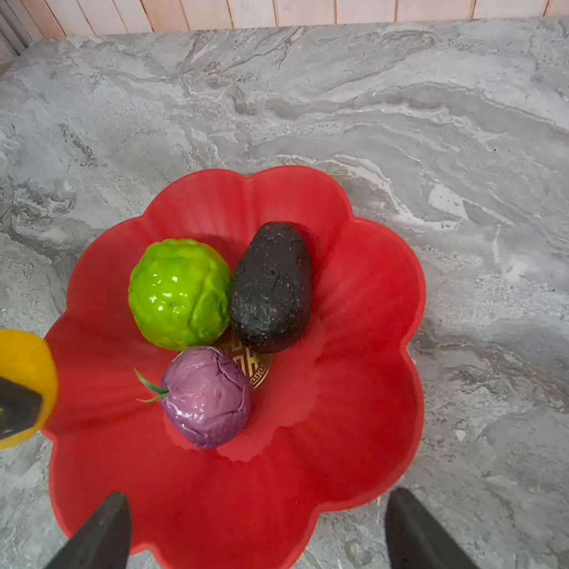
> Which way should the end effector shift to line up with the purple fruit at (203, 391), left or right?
From what I can see, left.
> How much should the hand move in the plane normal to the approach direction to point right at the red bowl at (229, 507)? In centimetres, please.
The alignment correction needed for the red bowl at (229, 507) in the gripper's own frame is 1.2 cm to the left and 10.6 cm down.
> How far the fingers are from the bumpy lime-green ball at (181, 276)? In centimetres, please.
Distance is 15.7 cm.
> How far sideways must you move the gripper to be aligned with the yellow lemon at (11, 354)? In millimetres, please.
Roughly 112 mm to the left for the yellow lemon at (11, 354).
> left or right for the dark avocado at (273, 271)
Right, that's it.
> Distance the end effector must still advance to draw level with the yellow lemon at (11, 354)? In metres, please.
Roughly 0.085 m ahead of the tips.
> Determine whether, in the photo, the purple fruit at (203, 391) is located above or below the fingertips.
In the photo, the purple fruit at (203, 391) is above the fingertips.
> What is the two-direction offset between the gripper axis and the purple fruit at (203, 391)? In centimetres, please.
The alignment correction needed for the purple fruit at (203, 391) in the tool frame is 2.7 cm to the left and 5.2 cm down.
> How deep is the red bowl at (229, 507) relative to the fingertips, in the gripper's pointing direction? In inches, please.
3.0 in in the pointing direction.
